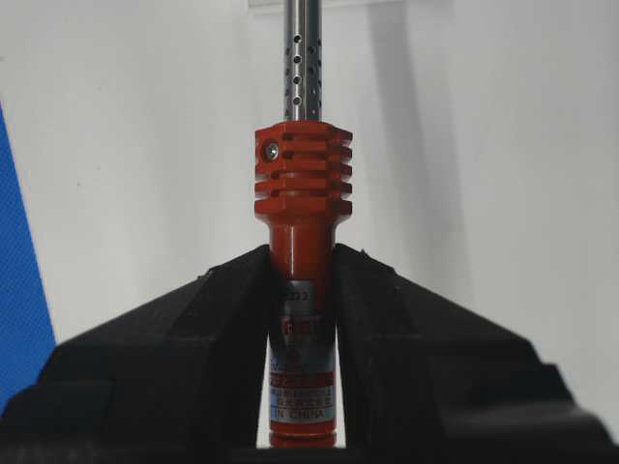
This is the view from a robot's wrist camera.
Is the soldering iron @ <302, 193> farther from the camera than the point at <111, 344>, or is it the other way around? Use a full sentence. Of the soldering iron @ <302, 193> and the point at <111, 344>, the camera is farther from the soldering iron @ <302, 193>.
Distance from camera to the point at <588, 362> minus distance to the point at <326, 159>: what is it in centimetres? Use a full sentence. The depth of the point at <588, 362> exceeds that of the point at <326, 159> by 9.2 cm.
Quick one: depth of the point at <59, 44> in centimetres? Use a full sentence. Seen from the camera, the point at <59, 44> lies at a depth of 20.3 cm.
What depth would a depth sensor at the camera report for the point at <24, 175> in centimetres? Use a full sentence. The estimated depth of the point at <24, 175> from the camera is 21.0 cm.
